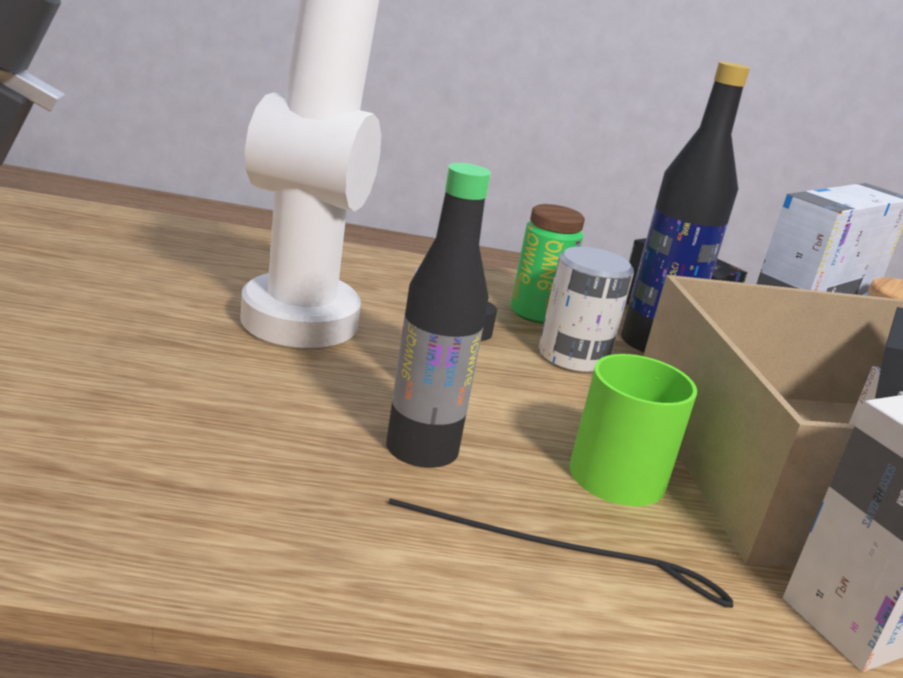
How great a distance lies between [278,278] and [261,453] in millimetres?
215

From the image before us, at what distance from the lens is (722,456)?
0.682 meters

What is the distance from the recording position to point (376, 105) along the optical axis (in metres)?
2.812

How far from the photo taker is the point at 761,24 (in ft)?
8.649

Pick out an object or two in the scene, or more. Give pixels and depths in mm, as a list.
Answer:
- jar (542, 258): 928 mm
- mug (631, 429): 650 mm

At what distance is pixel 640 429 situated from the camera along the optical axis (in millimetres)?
648

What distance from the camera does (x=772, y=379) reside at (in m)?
0.874

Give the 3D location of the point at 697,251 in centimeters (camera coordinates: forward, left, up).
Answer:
(88.5, -25.0, 8.8)

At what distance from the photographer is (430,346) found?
63.6 centimetres

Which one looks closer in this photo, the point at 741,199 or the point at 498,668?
the point at 498,668

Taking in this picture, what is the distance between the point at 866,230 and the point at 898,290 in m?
0.077

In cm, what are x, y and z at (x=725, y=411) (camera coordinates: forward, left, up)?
(68.4, -21.5, -5.7)

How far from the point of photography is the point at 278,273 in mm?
819

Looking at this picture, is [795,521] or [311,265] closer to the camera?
[795,521]

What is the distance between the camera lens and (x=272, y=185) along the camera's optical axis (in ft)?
2.577

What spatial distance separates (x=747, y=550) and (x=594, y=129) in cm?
233.2

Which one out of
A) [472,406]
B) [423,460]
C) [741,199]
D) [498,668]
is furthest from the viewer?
[741,199]

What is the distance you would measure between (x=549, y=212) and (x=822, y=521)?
0.463 m
